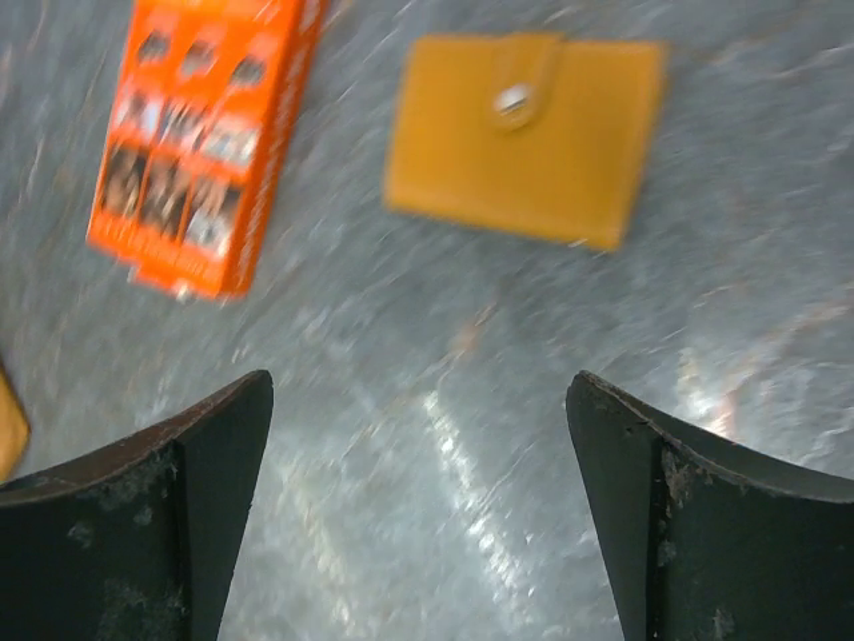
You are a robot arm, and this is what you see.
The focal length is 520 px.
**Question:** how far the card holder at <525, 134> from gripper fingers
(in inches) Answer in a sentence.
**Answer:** The distance from the fingertips to the card holder at <525, 134> is 4.8 inches.

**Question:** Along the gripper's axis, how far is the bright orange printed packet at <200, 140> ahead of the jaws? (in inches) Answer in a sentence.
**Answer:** The remaining forward travel before the fingers are even with the bright orange printed packet at <200, 140> is 6.2 inches.

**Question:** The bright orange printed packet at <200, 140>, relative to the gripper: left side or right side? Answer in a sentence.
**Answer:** Aligning the TCP with the bright orange printed packet at <200, 140> requires a shift to the left.

